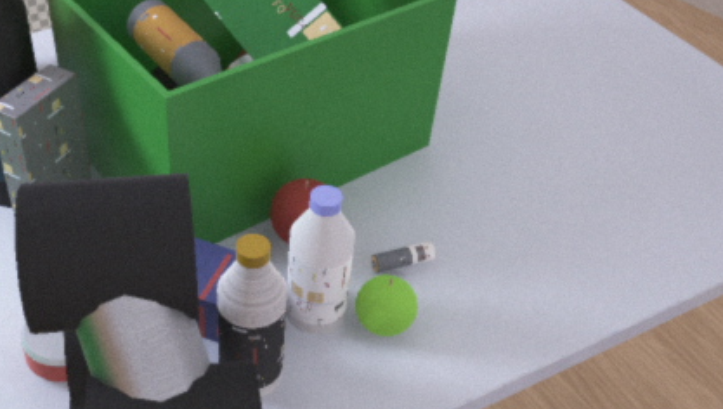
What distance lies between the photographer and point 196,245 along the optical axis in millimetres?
924

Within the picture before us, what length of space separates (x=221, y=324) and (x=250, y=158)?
22.6 cm

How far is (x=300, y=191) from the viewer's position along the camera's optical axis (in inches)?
38.72

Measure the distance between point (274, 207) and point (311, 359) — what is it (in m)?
0.18

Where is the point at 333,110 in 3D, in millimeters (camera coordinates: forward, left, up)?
(1014, 32, 106)

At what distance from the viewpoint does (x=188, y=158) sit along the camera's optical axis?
0.91 meters

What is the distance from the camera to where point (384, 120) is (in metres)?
1.09

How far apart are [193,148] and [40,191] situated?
369mm

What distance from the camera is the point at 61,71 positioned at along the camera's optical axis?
0.93 metres

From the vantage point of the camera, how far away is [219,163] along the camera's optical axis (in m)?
0.94

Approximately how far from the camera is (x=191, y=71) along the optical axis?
955 millimetres

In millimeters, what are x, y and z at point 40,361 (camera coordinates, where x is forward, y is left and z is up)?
(827, 305, -149)

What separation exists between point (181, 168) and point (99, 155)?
0.20 meters

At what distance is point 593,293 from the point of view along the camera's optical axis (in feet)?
3.33

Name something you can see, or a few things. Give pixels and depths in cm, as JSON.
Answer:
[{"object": "box", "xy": [42, 130], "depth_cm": 91.0}, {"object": "bottle", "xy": [172, 44], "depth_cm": 96.7}]
